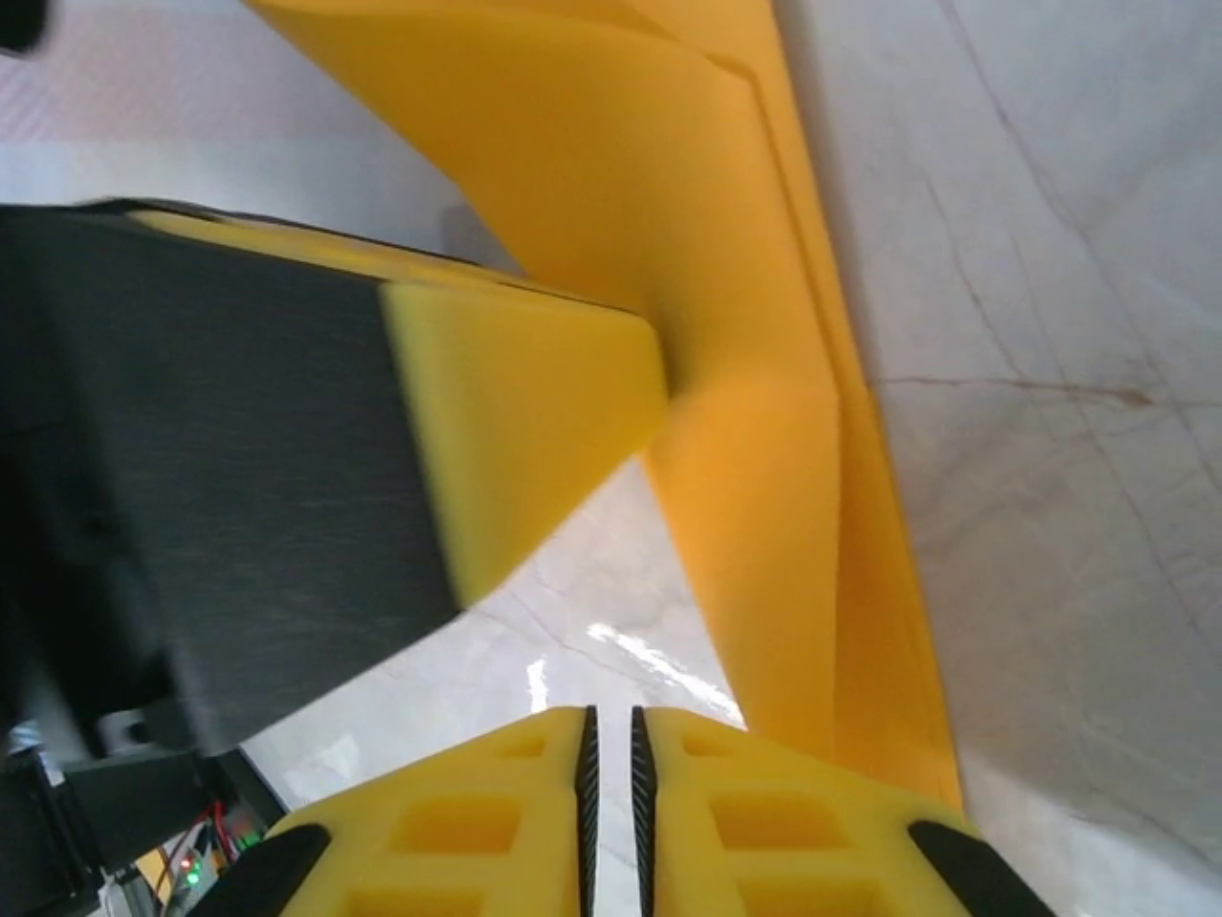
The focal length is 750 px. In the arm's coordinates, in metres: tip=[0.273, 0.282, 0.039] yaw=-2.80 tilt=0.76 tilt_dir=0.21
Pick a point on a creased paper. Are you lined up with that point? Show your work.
Creased paper: at (764, 365)
Spot straight below the gripper: (739, 648)
Error right in the picture ≈ 0.002 m
Error up in the picture ≈ 0.043 m
Picture right, in the arm's axes = (cos(yaw), sin(yaw)) = (cos(-2.80), sin(-2.80)) = (-0.942, -0.335)
Picture up, in the arm's axes = (-sin(yaw), cos(yaw)) = (0.335, -0.942)
Move = error right · picture right + error up · picture up = 0.002 · (-0.942, -0.335) + 0.043 · (0.335, -0.942) = (0.013, -0.041) m
New position = tip + move = (0.273, 0.282) + (0.013, -0.041) = (0.286, 0.241) m
Distance to move = √(0.013² + (-0.041)²) = 0.043 m
Lined up (within 0.02 m)? 0.043 ≥ 0.02, so no
